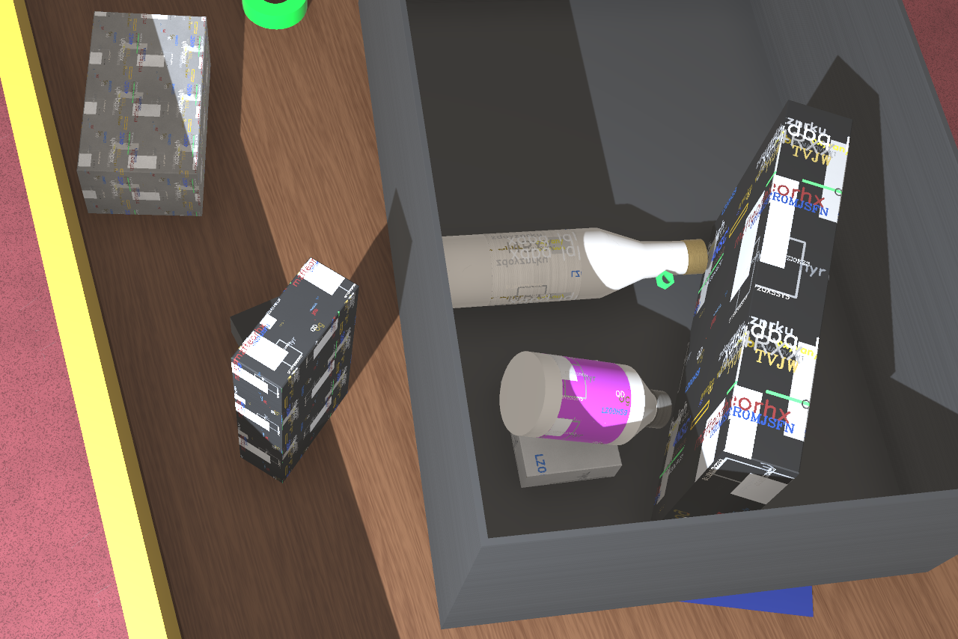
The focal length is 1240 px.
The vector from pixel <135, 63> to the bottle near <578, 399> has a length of 472 millimetres.
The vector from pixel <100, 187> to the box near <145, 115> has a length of 70 millimetres.
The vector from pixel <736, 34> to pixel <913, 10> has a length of 1300 millimetres.
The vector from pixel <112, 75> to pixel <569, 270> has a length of 413 millimetres.
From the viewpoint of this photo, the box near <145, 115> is 1015 millimetres away.
